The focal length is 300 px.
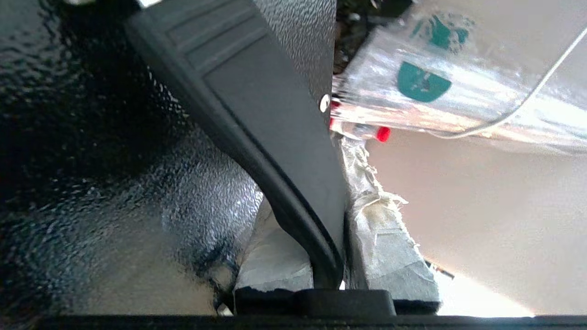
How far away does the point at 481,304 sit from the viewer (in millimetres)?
571

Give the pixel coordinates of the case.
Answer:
(91, 138)
